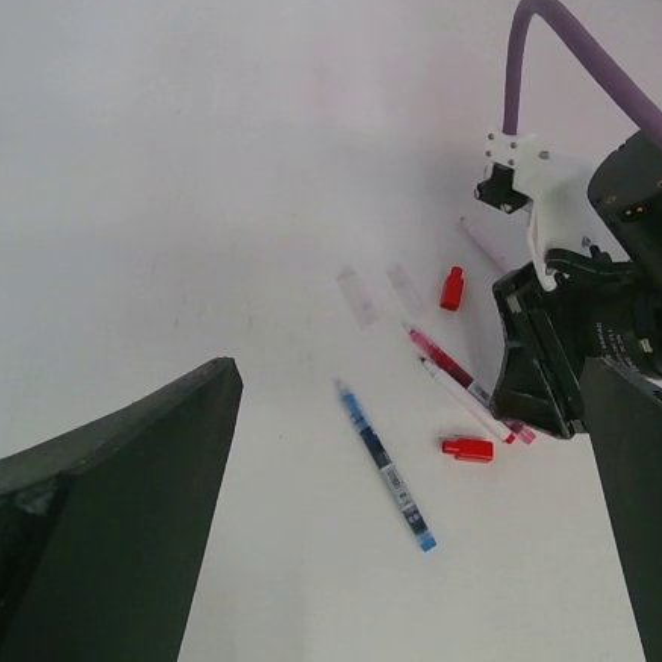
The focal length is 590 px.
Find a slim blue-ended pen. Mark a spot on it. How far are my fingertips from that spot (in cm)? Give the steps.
Where the fingertips would meet: at (406, 373), depth: about 14.9 cm
Slim blue-ended pen: at (402, 496), depth: about 37.7 cm
Ahead = object depth - fingertip depth = 37.7 - 14.9 = 22.8 cm
Right of the fingertips: about -0.6 cm
Down from the fingertips: about 10.7 cm
Straight-line distance = sqrt(ahead^2 + right^2 + down^2) = sqrt(22.8^2 + (-0.6)^2 + 10.7^2) = 25.2 cm
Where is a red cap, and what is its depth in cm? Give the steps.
Position in the image: (465, 449)
Opposite edges: (443, 450), (493, 450)
Apparent span = 493 - 443 = 50 px
True span: about 3.4 cm
Depth = focal length * true span / apparent span = 590 * 3.4 / 50 = 40.1 cm
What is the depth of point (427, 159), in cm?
51.3
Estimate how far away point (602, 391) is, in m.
0.135
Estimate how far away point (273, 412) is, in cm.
38.6
